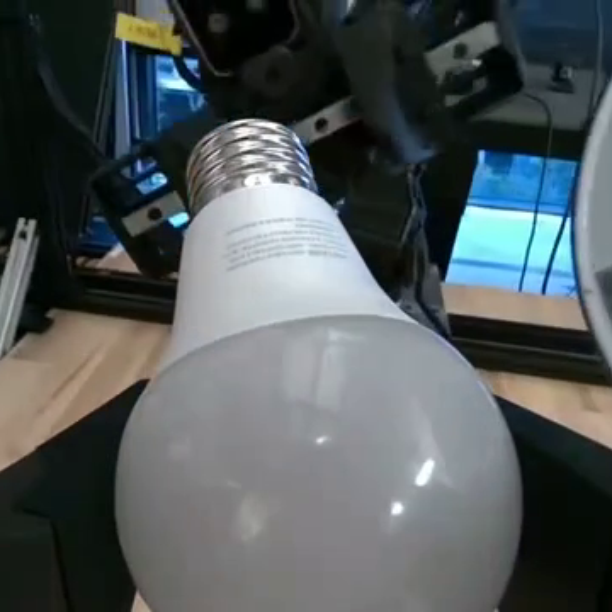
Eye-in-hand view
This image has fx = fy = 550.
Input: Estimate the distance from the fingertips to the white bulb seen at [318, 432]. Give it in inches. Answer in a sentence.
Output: The straight-line distance between the gripper tips and the white bulb seen at [318, 432] is 1.5 inches.
